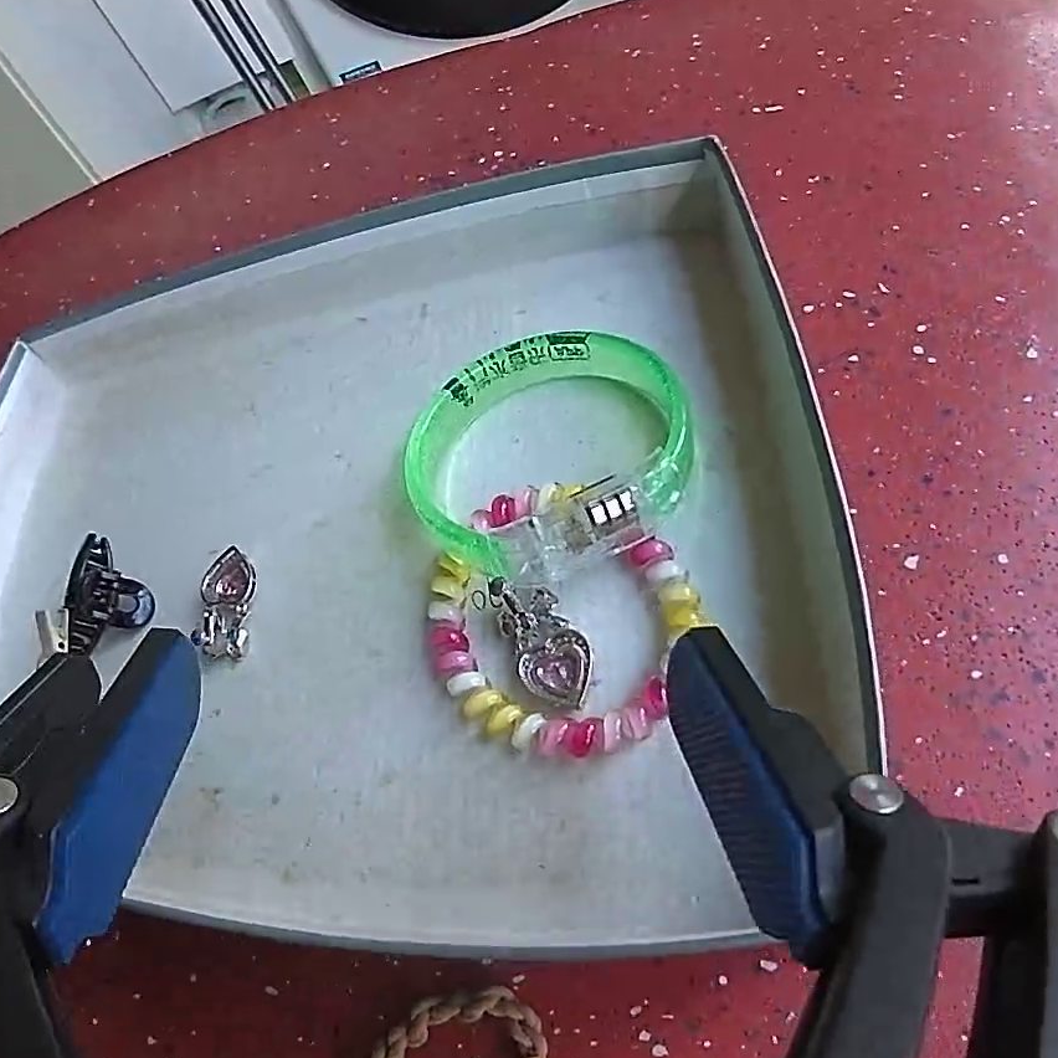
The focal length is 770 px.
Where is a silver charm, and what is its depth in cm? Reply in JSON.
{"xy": [234, 579], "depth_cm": 21.3}
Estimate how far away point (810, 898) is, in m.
0.061
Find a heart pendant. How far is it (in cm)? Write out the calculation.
Pixel: (550, 668)
Opposite edges: (543, 700), (567, 628)
Size in pixels = √((567 − 543)² + (700 − 628)²) = 76 px
Actual size ≈ 1.8 cm
Depth = focal length × actual size / size in pixels = 770 × 1.8 / 76 = 18.2 cm
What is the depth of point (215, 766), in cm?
19.1
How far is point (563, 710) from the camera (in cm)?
16.5
